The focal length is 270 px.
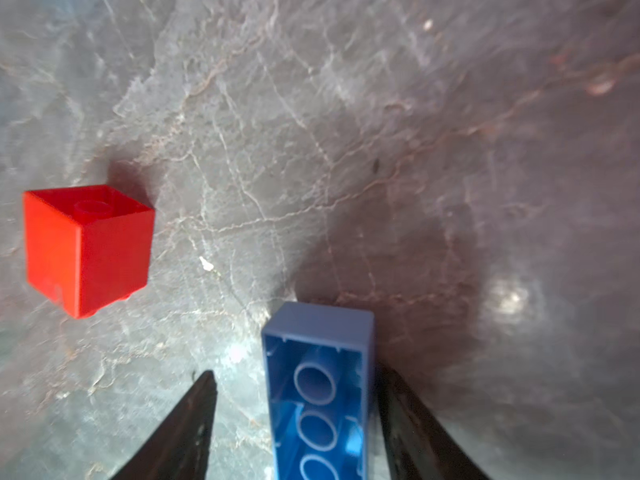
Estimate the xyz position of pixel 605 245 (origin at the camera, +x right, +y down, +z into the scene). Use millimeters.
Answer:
(69, 1, 73)

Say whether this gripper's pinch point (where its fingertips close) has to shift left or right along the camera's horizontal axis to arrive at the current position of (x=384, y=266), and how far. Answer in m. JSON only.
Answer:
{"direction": "right", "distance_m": 0.031}

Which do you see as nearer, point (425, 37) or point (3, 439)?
point (425, 37)

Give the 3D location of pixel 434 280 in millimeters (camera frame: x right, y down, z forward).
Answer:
(34, 11, 86)

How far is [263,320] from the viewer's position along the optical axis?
4.30 inches

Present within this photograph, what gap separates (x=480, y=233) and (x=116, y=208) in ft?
0.425

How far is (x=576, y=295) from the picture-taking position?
7.7 centimetres

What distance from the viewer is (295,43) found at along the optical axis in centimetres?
8.1

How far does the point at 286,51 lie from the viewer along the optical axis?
8.2cm

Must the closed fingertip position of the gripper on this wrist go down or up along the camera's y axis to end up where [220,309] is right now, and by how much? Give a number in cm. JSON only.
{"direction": "up", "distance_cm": 2.0}

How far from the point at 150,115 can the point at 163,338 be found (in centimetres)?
9.9

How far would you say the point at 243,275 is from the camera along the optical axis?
0.107m

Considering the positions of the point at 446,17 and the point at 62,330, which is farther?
the point at 62,330

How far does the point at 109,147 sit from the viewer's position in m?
0.112

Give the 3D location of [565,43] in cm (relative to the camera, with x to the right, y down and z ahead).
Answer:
(5.5, -4.2, 6.6)

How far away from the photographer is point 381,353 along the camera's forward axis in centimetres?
9.7

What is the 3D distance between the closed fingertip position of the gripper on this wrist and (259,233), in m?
0.052

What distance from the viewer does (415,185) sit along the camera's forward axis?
0.268 ft

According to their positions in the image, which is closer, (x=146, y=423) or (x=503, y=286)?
(x=503, y=286)

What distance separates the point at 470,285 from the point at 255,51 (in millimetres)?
95

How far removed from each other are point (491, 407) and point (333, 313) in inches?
2.17

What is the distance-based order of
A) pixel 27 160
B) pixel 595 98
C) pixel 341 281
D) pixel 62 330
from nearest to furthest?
pixel 595 98 < pixel 341 281 < pixel 27 160 < pixel 62 330

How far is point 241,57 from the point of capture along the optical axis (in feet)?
0.284

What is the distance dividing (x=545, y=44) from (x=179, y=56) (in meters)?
0.108

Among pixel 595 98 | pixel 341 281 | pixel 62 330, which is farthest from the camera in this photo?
pixel 62 330

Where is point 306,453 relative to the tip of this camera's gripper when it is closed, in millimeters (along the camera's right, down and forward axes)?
(5, 22, 1)

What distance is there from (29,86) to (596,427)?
25.3 centimetres
